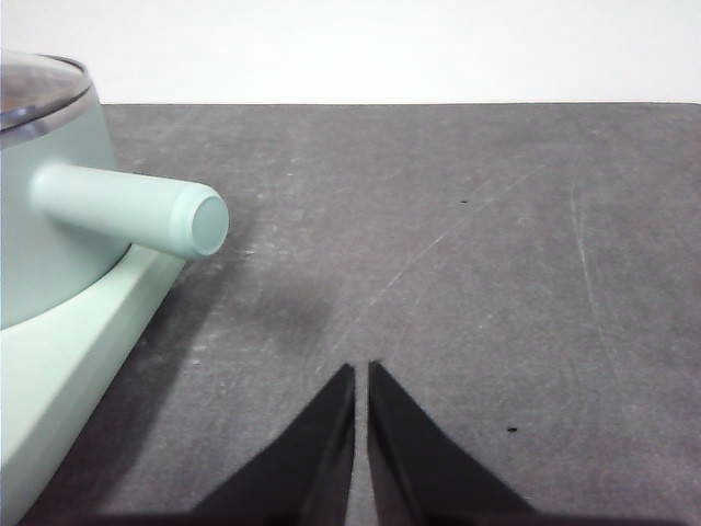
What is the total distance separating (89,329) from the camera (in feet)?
0.747

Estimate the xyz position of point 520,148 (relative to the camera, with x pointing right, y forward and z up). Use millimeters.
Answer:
(177, 544, 124)

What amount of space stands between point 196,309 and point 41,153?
138 millimetres

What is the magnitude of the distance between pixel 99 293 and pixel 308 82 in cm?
50.3

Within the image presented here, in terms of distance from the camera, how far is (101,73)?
0.685m

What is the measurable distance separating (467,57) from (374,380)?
62.3cm

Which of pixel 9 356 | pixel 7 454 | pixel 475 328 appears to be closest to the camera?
pixel 7 454

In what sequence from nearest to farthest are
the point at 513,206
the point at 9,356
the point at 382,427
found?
the point at 382,427 → the point at 9,356 → the point at 513,206

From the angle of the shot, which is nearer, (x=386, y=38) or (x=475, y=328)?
(x=475, y=328)

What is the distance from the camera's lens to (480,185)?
0.470 metres

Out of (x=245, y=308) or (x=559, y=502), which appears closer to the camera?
(x=559, y=502)

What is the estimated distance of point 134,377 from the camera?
27.5cm

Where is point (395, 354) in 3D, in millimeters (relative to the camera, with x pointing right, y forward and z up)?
(21, 287, -54)

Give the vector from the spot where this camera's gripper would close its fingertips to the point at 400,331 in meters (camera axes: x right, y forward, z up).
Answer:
(0.024, 0.180, -0.014)

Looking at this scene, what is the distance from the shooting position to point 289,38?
25.45 inches

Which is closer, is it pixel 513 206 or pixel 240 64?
pixel 513 206

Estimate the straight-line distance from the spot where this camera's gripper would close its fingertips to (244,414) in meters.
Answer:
0.152

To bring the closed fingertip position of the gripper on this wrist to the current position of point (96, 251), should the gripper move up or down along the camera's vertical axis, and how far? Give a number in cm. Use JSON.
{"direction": "up", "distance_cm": 3.5}

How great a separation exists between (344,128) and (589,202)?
0.297 metres

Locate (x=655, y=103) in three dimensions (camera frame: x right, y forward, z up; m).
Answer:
(0.399, 0.669, 0.213)

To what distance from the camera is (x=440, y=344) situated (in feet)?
0.964

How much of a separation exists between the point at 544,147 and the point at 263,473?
0.540 meters

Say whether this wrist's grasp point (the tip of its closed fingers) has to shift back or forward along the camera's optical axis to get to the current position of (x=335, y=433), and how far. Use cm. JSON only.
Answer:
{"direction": "back", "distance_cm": 3.6}

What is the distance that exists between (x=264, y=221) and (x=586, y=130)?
404 mm

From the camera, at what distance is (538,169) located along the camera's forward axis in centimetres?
49.6

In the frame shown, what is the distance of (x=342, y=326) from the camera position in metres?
0.309

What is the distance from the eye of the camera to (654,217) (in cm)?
41.6
